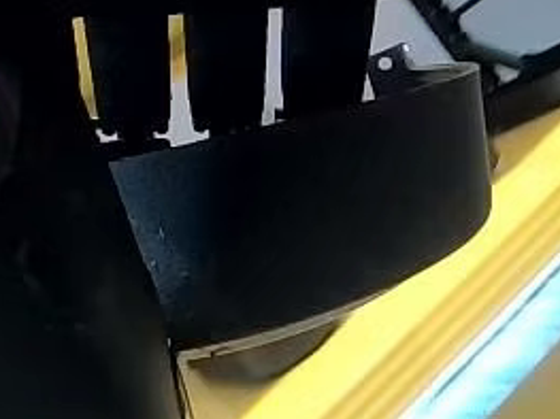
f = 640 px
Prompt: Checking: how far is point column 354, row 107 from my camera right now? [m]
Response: Around 0.091 m.

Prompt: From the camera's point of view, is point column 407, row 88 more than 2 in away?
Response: Yes.

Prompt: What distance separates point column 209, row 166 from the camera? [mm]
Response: Around 85 mm.

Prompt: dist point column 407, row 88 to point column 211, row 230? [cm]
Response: Around 3.5 cm.

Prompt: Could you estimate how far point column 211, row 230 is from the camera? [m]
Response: Around 0.085 m.

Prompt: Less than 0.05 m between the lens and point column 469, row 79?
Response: No.

